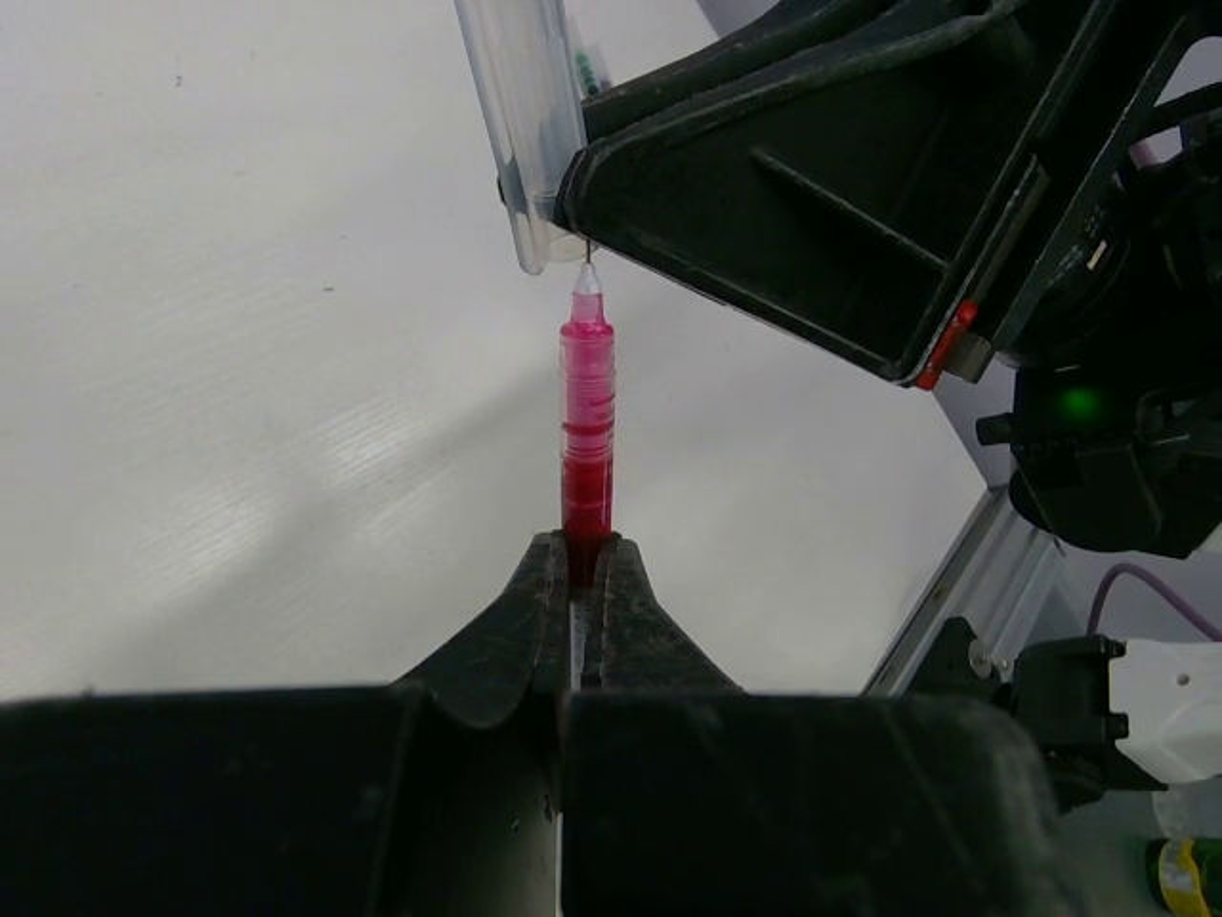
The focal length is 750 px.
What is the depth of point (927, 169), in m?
0.148
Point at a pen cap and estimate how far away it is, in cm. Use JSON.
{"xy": [516, 39], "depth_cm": 10.5}
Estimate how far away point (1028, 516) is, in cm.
26.4
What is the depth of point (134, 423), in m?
0.302
